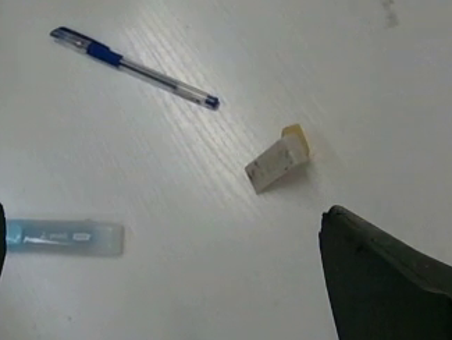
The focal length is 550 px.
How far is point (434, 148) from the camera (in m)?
0.38
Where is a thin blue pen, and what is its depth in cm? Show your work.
Location: (84, 45)
Edge pixels: (53, 30), (218, 104)
Span in pixels = sqrt((218 - 53)^2 + (104 - 30)^2) = 181 px
Physical span ≈ 15.0 cm
Distance = focal length * physical span / span in pixels = 550 * 15.0 / 181 = 45.6 cm
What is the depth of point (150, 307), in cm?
39.4
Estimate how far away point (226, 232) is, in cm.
39.5
